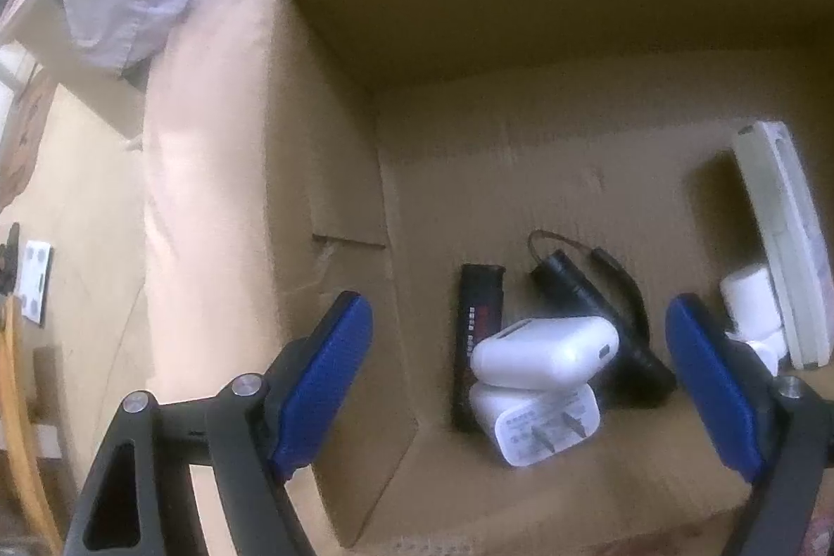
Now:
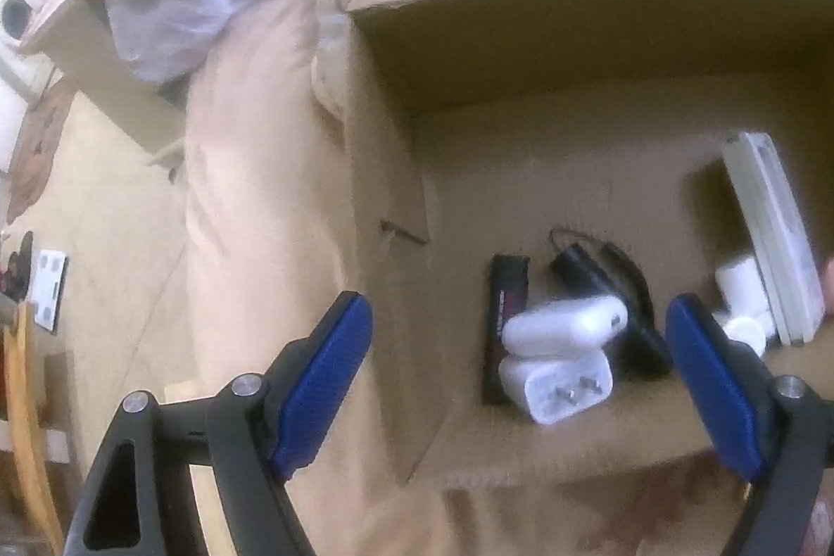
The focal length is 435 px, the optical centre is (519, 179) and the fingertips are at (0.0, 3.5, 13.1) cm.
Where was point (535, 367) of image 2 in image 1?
[509, 403]
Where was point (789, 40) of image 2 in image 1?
[808, 15]
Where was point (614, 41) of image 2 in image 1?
[606, 9]
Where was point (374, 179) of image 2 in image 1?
[302, 175]
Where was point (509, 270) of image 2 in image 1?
[481, 282]
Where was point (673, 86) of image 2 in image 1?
[675, 65]
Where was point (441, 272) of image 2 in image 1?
[402, 282]
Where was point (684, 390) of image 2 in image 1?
[680, 408]
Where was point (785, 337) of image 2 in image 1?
[797, 359]
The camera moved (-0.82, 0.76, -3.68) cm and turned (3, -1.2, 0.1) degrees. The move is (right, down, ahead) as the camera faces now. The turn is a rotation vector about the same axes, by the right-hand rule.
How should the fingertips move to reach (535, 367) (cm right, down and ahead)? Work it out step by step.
In image 1: (509, 403)
Lens distortion: too large to triangulate
Estimated depth ≈ 17.8 cm
Right of the camera ≈ 0.7 cm
Down from the camera ≈ 8.2 cm
Offset = (right, down, depth) - fingertips = (0.7, 8.2, 17.8) - (0.0, 3.5, 13.1) = (0.7, 4.7, 4.7) cm
Is that point where the fingertips would close? no
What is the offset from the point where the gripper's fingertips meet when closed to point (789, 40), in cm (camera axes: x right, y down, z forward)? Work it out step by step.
In image 1: (808, 15)
Lens distortion: too large to triangulate
Estimated depth ≈ 21.6 cm
Right of the camera ≈ 16.3 cm
Down from the camera ≈ -8.4 cm
Offset = (right, down, depth) - fingertips = (16.3, -8.4, 21.6) - (0.0, 3.5, 13.1) = (16.3, -11.9, 8.5) cm
Is that point where the fingertips would close? no
